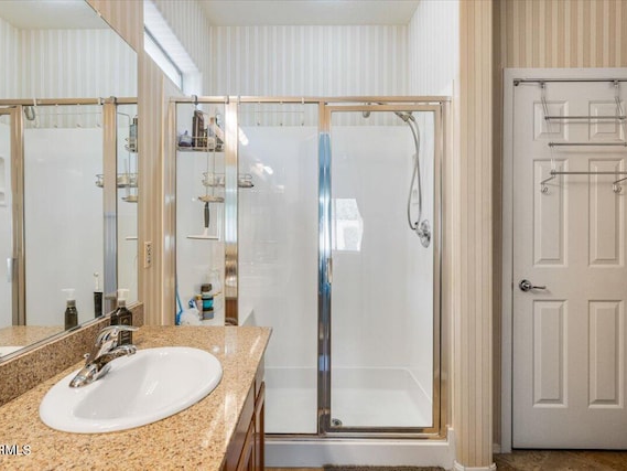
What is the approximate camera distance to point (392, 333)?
8.41 feet

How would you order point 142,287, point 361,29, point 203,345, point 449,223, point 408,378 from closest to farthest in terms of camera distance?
point 203,345 < point 142,287 < point 449,223 < point 408,378 < point 361,29

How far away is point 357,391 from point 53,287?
2063 mm

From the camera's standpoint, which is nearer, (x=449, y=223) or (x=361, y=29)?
(x=449, y=223)

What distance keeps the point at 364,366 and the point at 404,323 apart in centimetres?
46

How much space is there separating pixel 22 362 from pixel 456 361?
184cm

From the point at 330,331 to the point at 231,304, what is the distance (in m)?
0.61

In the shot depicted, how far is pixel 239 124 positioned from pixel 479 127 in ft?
4.42

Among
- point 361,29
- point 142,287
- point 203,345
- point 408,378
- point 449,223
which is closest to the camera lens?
point 203,345

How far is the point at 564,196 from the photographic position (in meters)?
1.96

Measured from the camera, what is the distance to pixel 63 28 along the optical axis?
3.24 feet

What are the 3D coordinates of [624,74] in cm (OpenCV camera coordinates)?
(178, -92, 195)

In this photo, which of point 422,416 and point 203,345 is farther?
point 422,416

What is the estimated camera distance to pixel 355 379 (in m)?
2.49

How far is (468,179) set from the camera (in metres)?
1.75

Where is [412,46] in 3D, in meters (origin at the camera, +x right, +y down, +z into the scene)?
(0.80, -1.53, 2.71)

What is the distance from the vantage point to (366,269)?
8.53ft

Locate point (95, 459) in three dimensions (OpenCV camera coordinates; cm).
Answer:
(-38, 39, 56)

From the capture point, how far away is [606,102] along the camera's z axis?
1960 millimetres

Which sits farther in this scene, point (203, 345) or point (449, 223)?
point (449, 223)

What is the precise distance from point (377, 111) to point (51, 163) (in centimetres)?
161

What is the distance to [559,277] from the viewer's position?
1.97 metres

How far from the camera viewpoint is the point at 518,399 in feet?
6.40
